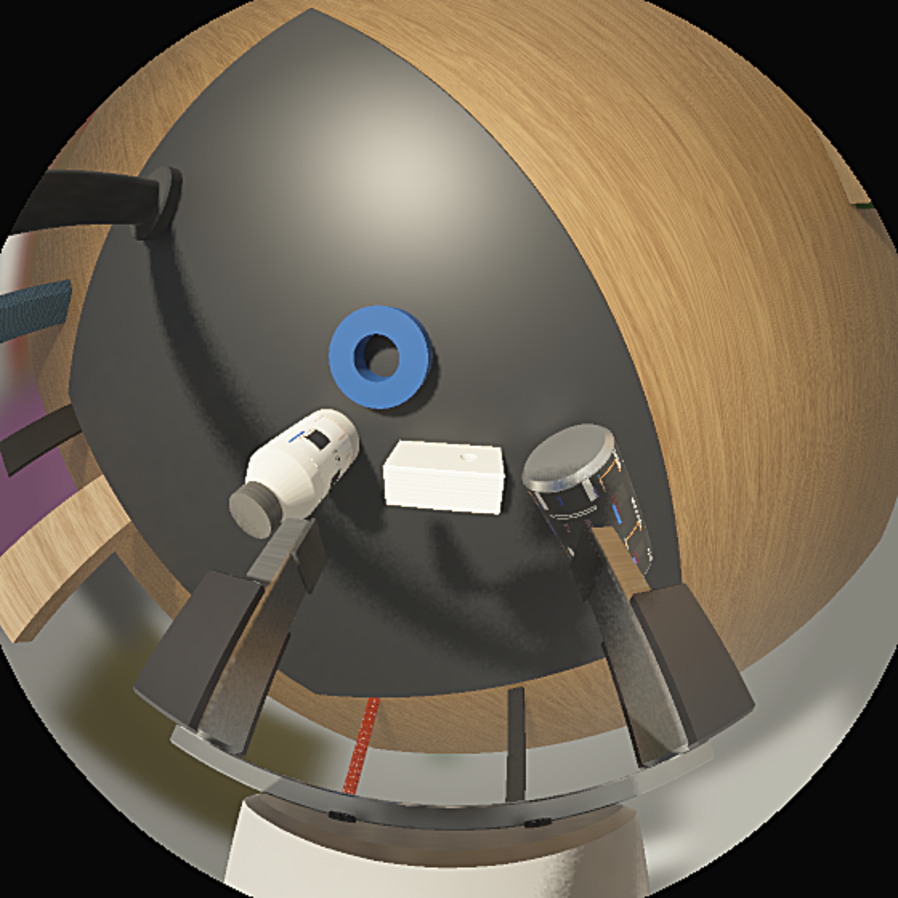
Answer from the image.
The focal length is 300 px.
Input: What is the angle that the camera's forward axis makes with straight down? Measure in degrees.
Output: 25 degrees.
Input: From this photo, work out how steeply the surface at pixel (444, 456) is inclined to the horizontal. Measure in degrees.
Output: 90 degrees.
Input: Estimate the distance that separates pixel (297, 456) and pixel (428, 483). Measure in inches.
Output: 3in.
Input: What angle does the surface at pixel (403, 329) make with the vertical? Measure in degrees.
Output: 90 degrees.
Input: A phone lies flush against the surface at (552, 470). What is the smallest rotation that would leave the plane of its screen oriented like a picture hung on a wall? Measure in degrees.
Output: 0 degrees.
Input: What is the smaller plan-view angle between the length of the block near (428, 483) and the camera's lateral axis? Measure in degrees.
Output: 2 degrees.
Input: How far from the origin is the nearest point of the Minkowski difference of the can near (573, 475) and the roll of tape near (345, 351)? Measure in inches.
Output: 3in.
